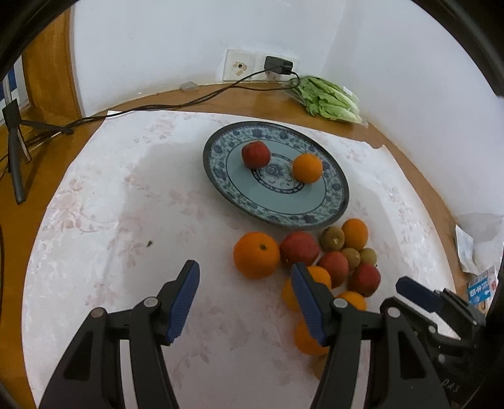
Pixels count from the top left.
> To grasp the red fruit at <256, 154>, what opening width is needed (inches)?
1.2 in.
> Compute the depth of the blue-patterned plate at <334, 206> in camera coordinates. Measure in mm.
198 mm.
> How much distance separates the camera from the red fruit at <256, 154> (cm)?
19.6 cm.
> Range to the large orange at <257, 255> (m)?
0.133 m.
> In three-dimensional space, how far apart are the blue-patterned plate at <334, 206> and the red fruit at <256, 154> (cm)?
10.2 cm.
